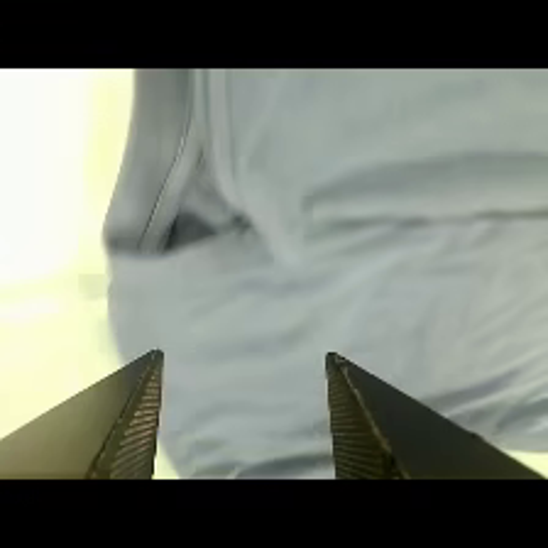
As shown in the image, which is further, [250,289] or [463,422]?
[463,422]

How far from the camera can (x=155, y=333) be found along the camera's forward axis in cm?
27.7

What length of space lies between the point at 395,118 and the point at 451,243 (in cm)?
8.3

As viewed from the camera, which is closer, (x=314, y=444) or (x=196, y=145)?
(x=196, y=145)

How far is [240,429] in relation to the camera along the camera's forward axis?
331mm

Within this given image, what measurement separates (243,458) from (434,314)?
0.455ft

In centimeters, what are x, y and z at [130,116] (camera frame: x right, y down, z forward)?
(-4.6, -6.1, 21.6)

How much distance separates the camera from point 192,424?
31.6 cm

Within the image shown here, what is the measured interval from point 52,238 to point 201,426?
139 millimetres

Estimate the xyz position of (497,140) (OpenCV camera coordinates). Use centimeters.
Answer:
(11.2, -6.6, 27.2)

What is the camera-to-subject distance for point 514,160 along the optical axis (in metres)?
0.282

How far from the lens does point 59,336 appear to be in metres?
0.262

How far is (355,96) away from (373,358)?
155mm

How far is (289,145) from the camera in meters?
0.242

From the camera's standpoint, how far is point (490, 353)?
1.191 ft

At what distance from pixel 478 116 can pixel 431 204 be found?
0.045 m

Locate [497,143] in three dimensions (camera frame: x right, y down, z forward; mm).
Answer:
(112, -65, 272)

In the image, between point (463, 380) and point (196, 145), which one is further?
point (463, 380)

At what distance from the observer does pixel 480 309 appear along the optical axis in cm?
33.8

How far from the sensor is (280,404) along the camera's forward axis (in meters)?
0.331

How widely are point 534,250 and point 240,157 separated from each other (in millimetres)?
183
